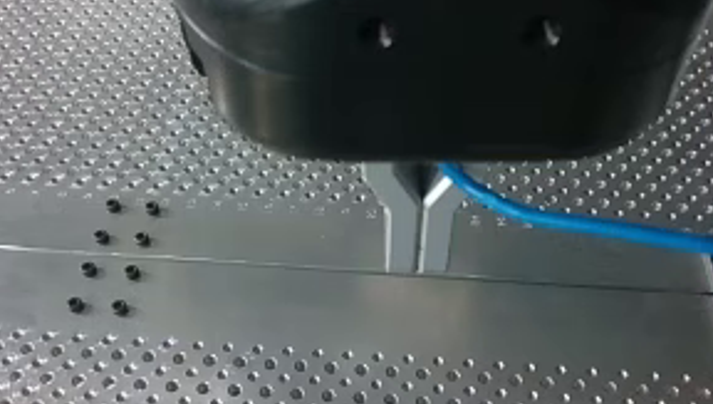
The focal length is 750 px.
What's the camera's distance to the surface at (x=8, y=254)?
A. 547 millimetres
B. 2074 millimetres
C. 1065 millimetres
A
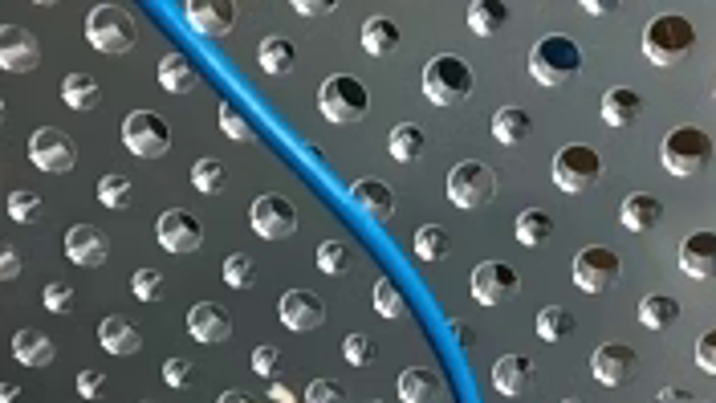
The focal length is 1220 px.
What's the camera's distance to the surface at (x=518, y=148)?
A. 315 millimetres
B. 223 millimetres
B
